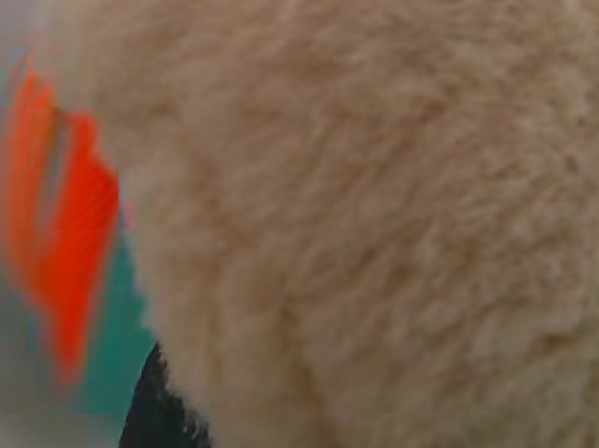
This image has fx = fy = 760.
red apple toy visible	no
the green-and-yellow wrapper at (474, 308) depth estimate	not in the image
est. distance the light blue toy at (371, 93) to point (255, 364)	no light blue toy visible
